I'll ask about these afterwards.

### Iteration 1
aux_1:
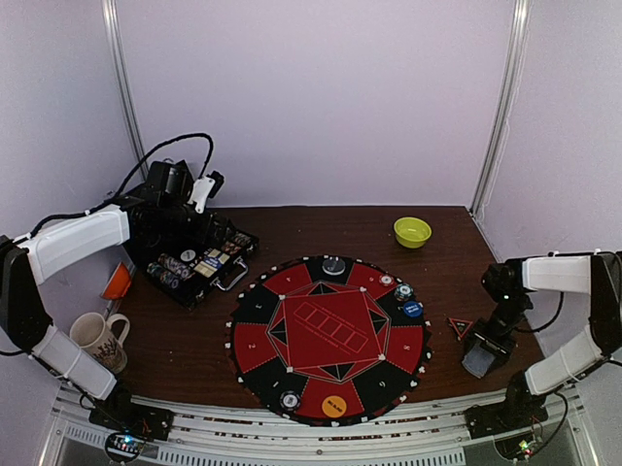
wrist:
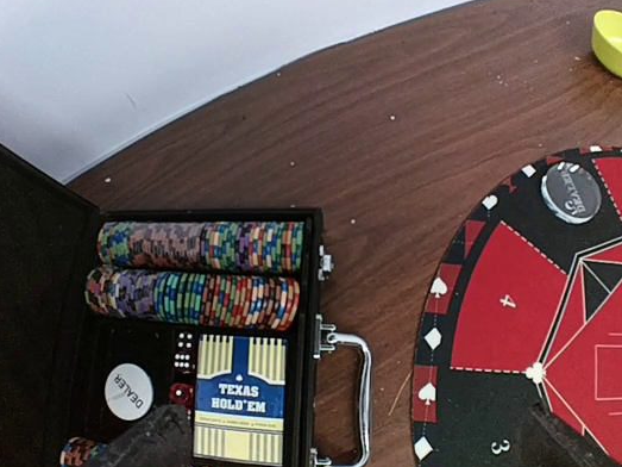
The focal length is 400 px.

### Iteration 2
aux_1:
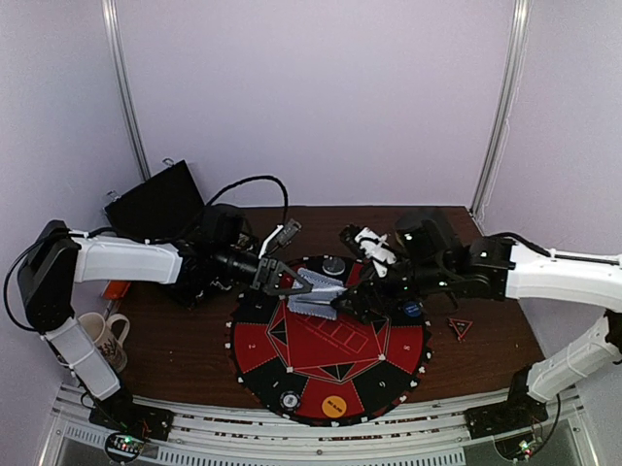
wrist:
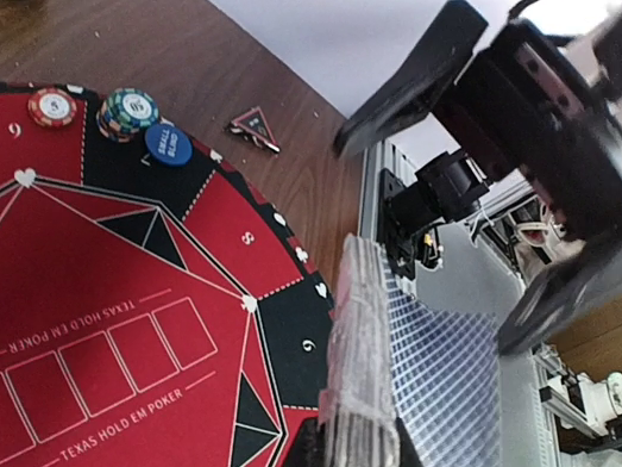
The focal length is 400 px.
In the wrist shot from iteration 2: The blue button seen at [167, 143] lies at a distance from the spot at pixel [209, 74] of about 6.0 in.
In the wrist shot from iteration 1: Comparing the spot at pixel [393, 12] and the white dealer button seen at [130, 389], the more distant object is the spot at pixel [393, 12].
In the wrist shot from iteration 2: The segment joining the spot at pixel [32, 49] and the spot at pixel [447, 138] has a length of 26.6 in.
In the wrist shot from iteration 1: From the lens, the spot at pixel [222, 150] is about 15.4 in away.
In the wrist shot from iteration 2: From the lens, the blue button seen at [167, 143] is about 13.6 in away.
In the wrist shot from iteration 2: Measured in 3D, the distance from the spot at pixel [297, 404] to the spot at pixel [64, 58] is 14.6 in.
